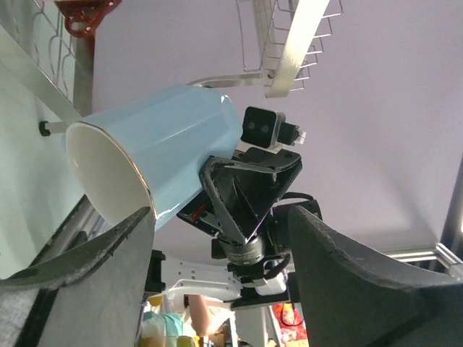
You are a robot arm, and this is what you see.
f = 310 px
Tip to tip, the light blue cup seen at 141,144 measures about 4.7 inches.
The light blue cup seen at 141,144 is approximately 3.0 inches in width.
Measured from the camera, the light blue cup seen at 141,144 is 6.7 inches away.
